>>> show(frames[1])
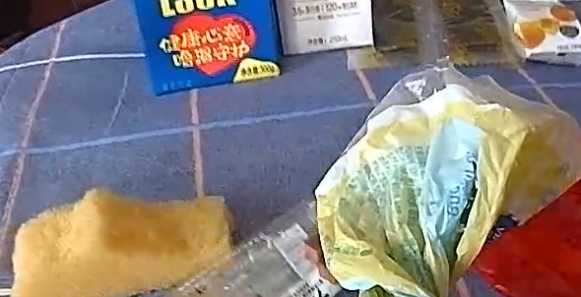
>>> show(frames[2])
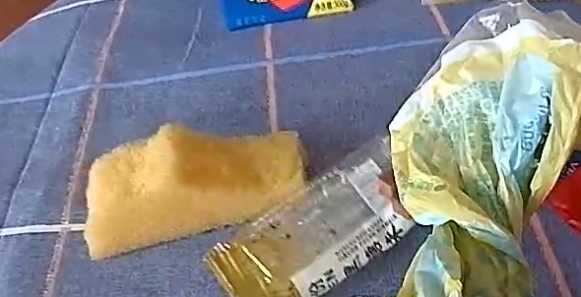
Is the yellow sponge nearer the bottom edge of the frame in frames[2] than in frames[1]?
no
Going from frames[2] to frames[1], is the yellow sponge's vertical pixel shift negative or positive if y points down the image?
positive
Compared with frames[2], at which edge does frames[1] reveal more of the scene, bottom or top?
top
